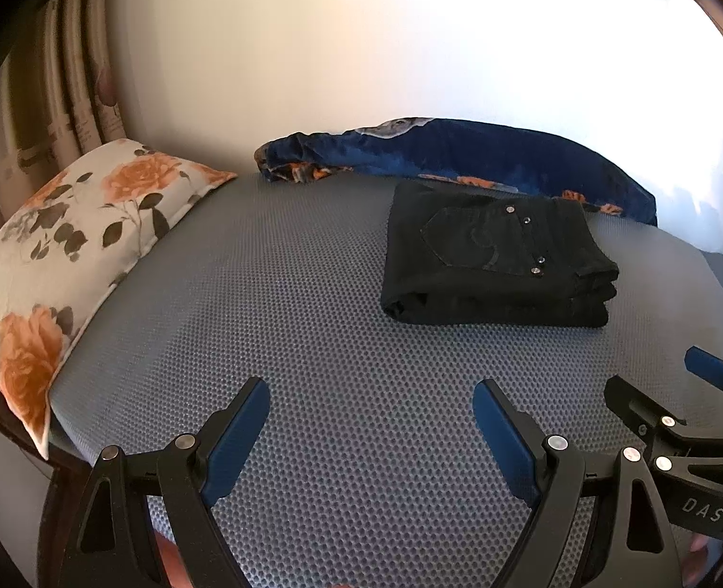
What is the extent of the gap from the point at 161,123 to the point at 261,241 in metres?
0.64

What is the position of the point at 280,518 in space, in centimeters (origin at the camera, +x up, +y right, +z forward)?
(-15.5, -5.8, 15.4)

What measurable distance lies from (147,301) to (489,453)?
16.68 inches

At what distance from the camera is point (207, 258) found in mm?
373

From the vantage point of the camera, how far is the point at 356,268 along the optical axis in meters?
0.33

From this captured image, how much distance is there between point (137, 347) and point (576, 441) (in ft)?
1.47

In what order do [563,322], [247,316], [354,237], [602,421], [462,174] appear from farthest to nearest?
[462,174], [354,237], [247,316], [563,322], [602,421]

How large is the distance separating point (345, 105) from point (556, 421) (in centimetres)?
60.8

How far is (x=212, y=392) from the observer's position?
0.751ft

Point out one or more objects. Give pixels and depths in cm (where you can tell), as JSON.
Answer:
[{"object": "rumpled dark blue blanket", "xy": [488, 152], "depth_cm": 41.4}, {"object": "grey mattress", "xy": [283, 312], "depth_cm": 29.3}, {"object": "cream pillow", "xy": [78, 226]}]

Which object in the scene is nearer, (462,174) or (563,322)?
(563,322)

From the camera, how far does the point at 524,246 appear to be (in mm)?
262

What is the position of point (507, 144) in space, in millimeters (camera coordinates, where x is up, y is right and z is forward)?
(252, 242, 403)

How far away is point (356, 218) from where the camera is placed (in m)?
0.41

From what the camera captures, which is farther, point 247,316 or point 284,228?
point 284,228

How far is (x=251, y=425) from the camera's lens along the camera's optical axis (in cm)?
9.0

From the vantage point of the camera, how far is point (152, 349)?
10.44 inches

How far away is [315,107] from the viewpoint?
51.6 cm
